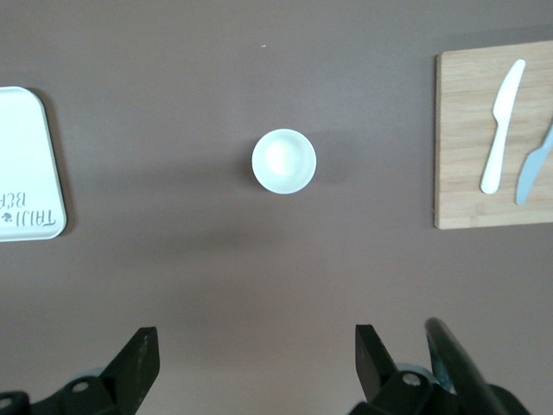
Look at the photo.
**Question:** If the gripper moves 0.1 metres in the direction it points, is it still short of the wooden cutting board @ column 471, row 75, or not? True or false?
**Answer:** True

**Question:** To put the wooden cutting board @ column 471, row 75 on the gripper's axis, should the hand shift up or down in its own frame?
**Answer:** Up

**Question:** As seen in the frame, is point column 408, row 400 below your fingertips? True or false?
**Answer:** True

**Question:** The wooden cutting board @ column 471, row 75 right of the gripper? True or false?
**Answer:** True

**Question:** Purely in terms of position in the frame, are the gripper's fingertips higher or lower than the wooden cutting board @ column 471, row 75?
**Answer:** Lower

